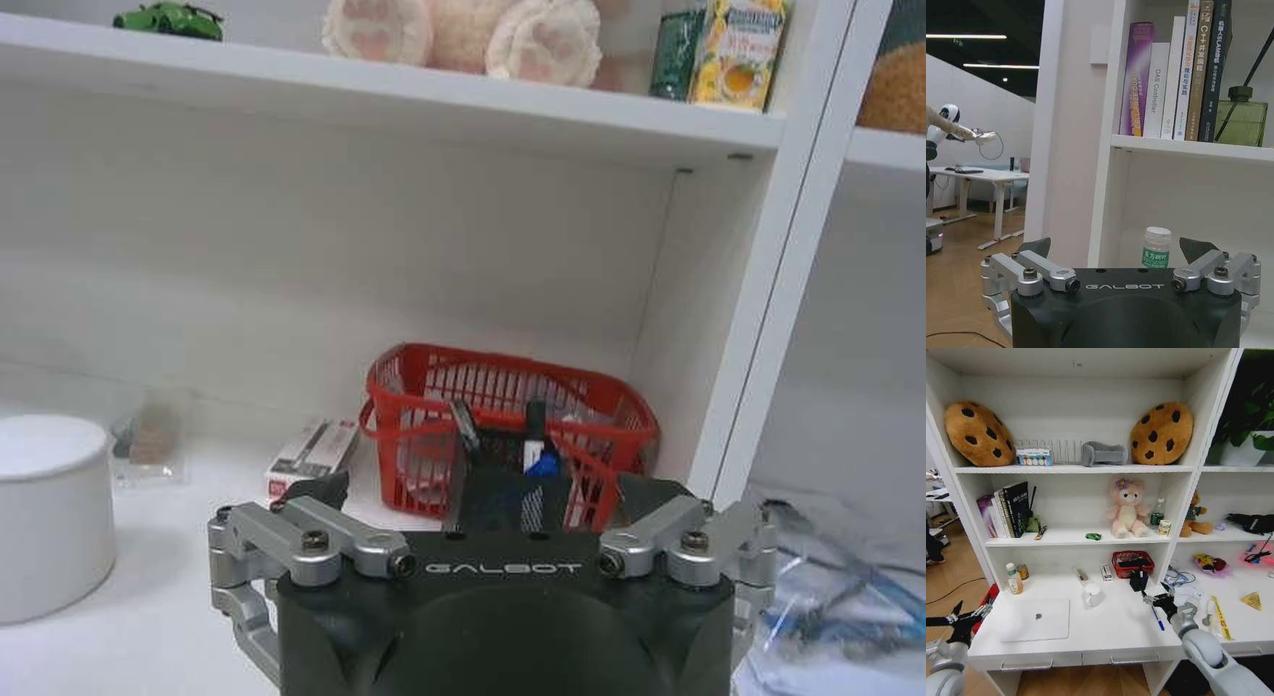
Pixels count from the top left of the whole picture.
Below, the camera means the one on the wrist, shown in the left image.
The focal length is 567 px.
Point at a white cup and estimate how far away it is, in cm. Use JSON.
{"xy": [54, 499], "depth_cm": 32.1}
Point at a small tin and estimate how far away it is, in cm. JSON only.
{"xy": [738, 51], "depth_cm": 34.3}
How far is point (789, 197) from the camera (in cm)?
33.2
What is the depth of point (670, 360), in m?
0.48
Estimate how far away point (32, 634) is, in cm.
32.0
